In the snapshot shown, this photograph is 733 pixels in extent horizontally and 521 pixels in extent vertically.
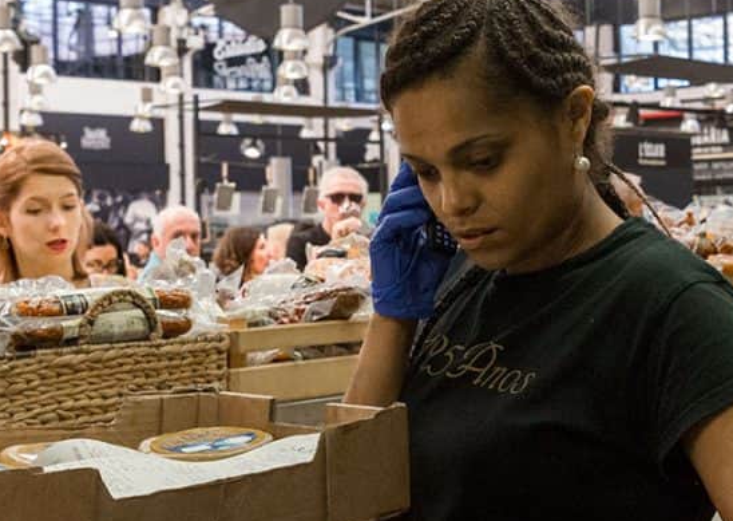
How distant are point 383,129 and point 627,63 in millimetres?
5533

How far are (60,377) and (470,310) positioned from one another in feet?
3.26

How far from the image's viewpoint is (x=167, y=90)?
16.5m

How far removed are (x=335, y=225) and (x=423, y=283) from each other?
5666 millimetres

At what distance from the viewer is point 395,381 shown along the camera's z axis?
1900 mm

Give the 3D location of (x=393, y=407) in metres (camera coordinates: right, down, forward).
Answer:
(0.03, 0.17, 1.56)

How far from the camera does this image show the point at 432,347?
1838 mm

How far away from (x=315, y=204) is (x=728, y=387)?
11.0 m

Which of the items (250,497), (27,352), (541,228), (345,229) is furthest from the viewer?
(345,229)

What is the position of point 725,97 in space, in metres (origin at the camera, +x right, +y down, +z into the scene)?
(4.29, -1.95, 16.23)

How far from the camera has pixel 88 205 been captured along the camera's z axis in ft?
64.7

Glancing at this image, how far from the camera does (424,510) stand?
1.69m

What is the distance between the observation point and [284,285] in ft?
11.2

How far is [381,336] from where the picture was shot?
1.92 m

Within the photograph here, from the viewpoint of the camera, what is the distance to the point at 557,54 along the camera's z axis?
1633 millimetres

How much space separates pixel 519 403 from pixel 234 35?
20183 mm

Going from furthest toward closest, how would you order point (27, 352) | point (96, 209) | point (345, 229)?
1. point (96, 209)
2. point (345, 229)
3. point (27, 352)

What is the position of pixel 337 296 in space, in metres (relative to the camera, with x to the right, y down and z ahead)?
(-0.06, 0.08, 3.14)

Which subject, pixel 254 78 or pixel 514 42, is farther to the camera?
pixel 254 78

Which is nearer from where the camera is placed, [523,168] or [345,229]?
[523,168]

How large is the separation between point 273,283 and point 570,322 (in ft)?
6.18

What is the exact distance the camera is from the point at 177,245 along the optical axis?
13.1ft

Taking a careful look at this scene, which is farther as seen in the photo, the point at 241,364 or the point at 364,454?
the point at 241,364
